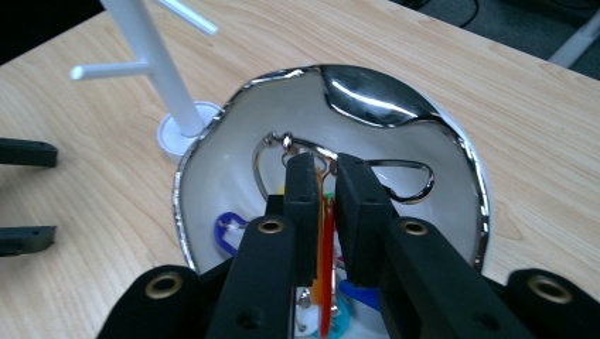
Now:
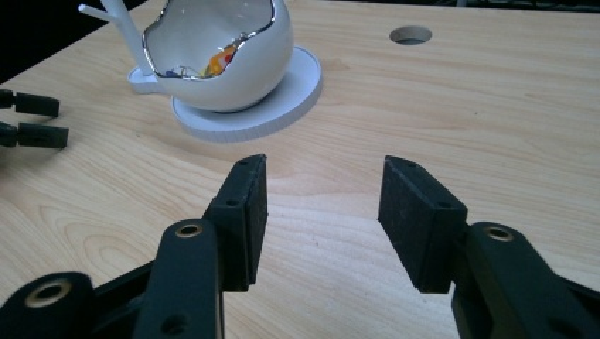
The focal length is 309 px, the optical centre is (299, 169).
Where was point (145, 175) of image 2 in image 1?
out of view
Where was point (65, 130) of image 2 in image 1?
[51, 230]
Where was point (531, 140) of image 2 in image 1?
out of view
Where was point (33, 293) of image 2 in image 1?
on the gripper
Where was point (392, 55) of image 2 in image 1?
out of view
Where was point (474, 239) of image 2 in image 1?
on the gripper
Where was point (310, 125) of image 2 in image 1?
out of view
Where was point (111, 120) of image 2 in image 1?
[122, 208]
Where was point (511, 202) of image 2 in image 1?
out of view
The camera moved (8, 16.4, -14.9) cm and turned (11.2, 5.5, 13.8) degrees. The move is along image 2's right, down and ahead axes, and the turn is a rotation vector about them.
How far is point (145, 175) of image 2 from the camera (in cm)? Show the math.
Same point in image 1: out of view, so can't triangulate
Estimated depth ≈ 28.6 cm
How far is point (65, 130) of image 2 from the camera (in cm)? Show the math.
Same point in image 1: (51, 230)
Lens distortion: small
With the camera's turn undone = (51, 230) rotated by (-11.2, -5.5, -13.8) degrees = (8, 379)
Parallax in y = 379 - 130 = 249 px
Pixels from centre = 379 - 169 = 210 px
Depth = (focal length × move down - pixels from centre × move ahead) / parallax = (309 × 16.4 - 210 × (-14.9)) / 249 = (5067.6 - (-3129)) / 249 = 8196.6 / 249 = 32.9 cm
